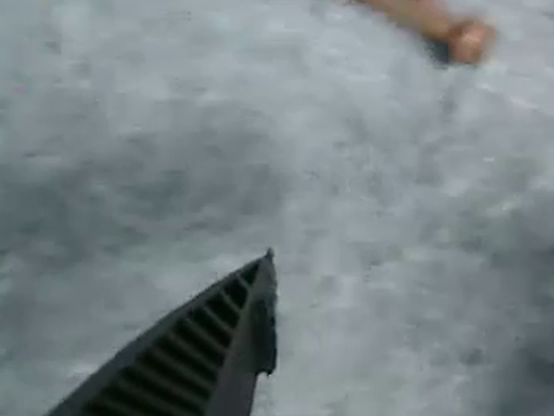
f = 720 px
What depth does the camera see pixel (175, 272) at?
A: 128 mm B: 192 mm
B
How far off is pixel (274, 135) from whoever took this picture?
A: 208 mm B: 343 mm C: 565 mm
A
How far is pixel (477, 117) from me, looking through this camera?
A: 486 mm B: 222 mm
B
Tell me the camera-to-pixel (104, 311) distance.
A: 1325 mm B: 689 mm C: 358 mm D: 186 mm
D
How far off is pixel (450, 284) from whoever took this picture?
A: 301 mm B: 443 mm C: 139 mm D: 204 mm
D
